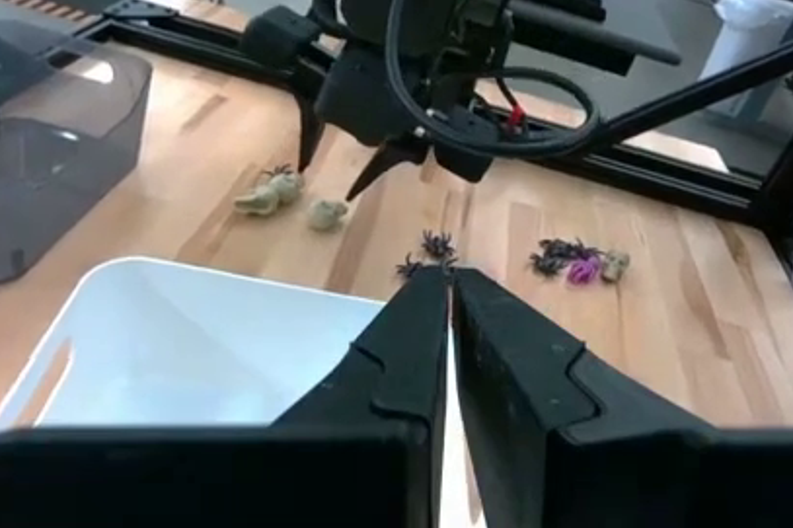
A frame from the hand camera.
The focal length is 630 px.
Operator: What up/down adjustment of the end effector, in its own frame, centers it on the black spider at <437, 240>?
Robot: Down: 162 millimeters.
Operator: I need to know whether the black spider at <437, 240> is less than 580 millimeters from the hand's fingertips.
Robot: Yep.
